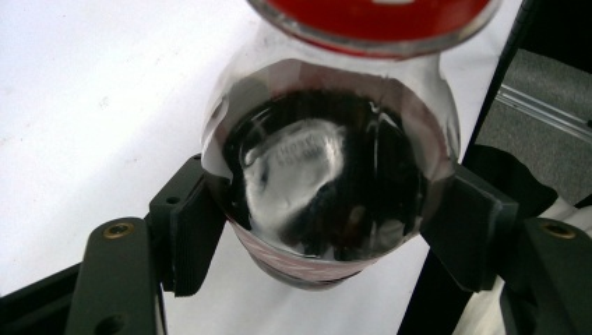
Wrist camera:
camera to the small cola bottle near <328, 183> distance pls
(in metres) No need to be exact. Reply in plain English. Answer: Approximately 0.07 meters.
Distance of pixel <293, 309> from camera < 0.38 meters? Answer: yes
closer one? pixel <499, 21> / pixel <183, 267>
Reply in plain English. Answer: It's pixel <183, 267>.
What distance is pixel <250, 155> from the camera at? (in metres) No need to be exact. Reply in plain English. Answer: It's roughly 0.07 meters from the lens.
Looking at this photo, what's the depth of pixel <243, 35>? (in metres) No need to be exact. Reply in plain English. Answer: Depth: 0.29 meters.
